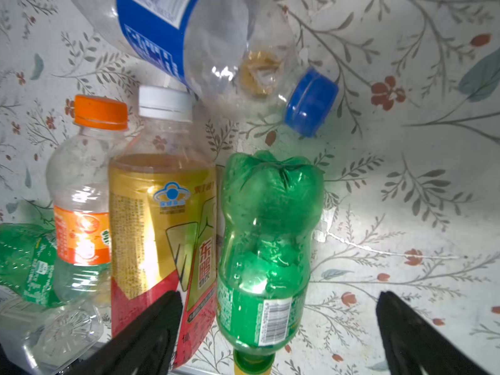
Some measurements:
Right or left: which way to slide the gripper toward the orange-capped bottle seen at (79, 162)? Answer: left
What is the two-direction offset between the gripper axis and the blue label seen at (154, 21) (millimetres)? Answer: left: 61 mm, up: 108 mm
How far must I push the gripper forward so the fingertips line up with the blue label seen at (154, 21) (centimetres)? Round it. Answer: around 6 cm
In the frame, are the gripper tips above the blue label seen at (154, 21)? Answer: no
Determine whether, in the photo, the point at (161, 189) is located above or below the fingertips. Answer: above
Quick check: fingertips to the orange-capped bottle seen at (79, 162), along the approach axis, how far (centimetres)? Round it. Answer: around 7 cm
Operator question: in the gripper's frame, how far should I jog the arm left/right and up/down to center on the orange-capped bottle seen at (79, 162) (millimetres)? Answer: left: 143 mm, up: 35 mm
